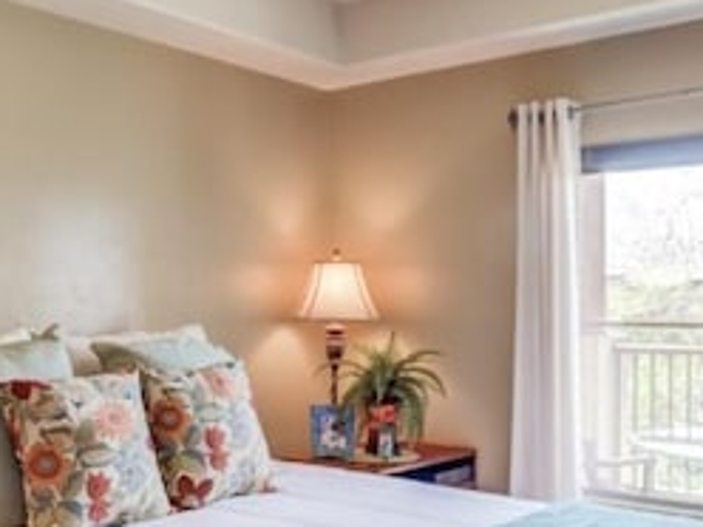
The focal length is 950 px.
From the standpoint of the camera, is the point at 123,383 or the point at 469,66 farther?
the point at 469,66

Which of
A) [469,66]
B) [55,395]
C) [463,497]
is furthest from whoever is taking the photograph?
[469,66]

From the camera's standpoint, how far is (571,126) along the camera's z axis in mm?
3943

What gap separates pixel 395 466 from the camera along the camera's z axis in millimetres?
3709

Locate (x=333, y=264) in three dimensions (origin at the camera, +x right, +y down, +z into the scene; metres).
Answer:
(-0.10, 0.01, 4.24)

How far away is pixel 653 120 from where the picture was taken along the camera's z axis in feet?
12.7

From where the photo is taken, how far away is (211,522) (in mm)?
2450

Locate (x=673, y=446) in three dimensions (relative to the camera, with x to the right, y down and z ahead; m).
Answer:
(1.22, 0.71, 3.90)

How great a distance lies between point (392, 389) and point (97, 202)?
1397 millimetres

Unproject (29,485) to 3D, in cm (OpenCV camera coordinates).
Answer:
(-78, 54, 222)

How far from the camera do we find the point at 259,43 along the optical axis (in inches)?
151

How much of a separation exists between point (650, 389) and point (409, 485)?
136 centimetres

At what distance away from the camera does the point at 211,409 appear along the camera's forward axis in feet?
8.99

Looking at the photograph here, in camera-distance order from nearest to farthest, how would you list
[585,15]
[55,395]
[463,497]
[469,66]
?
[55,395]
[463,497]
[585,15]
[469,66]

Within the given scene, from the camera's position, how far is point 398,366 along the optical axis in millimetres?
3981

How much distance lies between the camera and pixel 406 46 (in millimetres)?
4056

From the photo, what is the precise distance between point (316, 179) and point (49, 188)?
5.23ft

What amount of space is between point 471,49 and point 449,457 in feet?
5.47

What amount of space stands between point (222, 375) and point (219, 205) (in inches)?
51.7

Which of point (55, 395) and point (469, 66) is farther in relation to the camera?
point (469, 66)

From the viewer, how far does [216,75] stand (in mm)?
4038

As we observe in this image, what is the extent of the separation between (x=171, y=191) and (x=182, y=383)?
1.27 m
